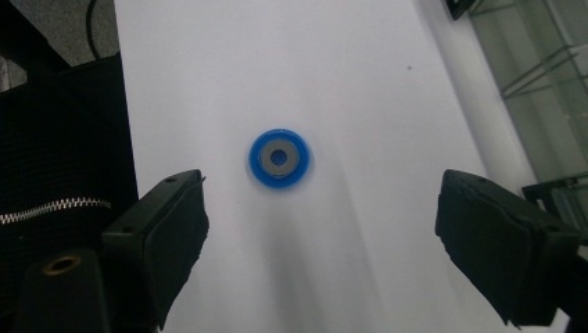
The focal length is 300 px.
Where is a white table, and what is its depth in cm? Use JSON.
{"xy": [361, 83], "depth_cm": 15.8}
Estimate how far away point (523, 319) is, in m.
0.065
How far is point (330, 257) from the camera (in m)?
0.142
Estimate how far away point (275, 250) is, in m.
0.144
